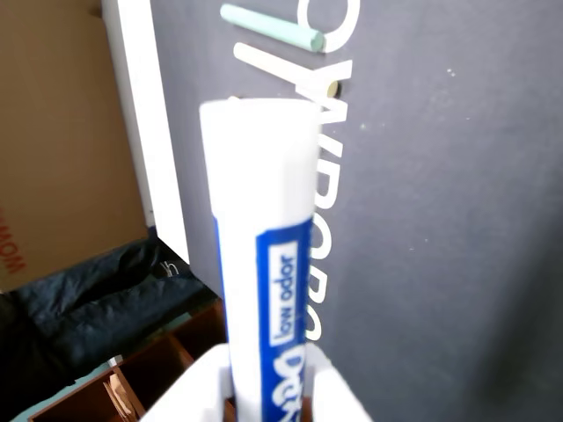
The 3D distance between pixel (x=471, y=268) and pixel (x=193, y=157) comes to 9.7 in.
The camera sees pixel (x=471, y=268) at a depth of 5.7 in.
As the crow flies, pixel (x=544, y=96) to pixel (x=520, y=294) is 3.2 in.
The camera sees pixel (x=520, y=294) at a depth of 5.3 in.
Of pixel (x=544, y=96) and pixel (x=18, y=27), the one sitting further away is pixel (x=18, y=27).
